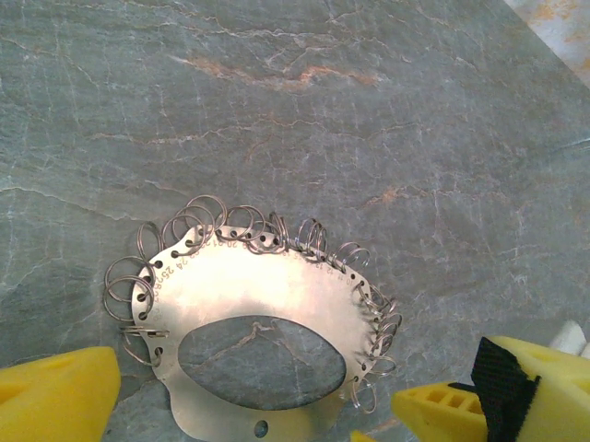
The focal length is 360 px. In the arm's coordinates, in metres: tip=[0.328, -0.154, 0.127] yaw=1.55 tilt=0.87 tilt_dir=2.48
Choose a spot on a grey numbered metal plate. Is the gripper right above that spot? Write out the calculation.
Grey numbered metal plate: pixel (226, 281)
Where the gripper would land: (171, 328)
Gap right in the image ≈ 0.030 m
Gap up in the image ≈ 0.025 m
Image right, in the arm's axes = (cos(yaw), sin(yaw)) = (cos(1.55), sin(1.55)) = (0.021, 1.000)
Image up, in the arm's axes = (-sin(yaw), cos(yaw)) = (-1.000, 0.021)
Move = gap right * image right + gap up * image up = 0.030 * (0.021, 1.000) + 0.025 * (-1.000, 0.021) = (-0.024, 0.031) m
Goal = tip + move = (0.328, -0.154) + (-0.024, 0.031) = (0.304, -0.123) m
Length of the move = sqrt((-0.024)^2 + 0.031^2) = 0.039 m
Lined up (within 0.02 m)? 0.039 >= 0.02, so no
